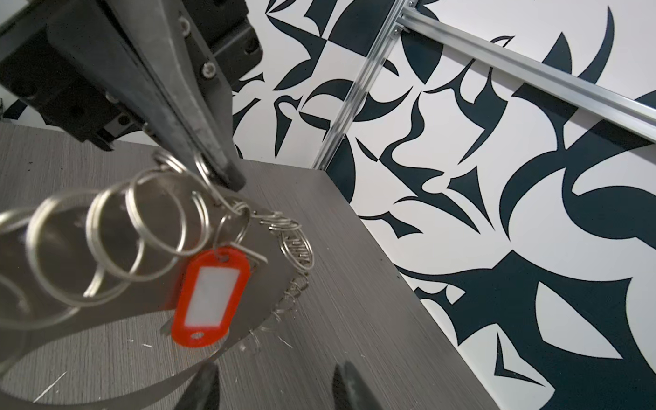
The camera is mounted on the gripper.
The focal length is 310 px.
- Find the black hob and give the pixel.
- can't see any black hob
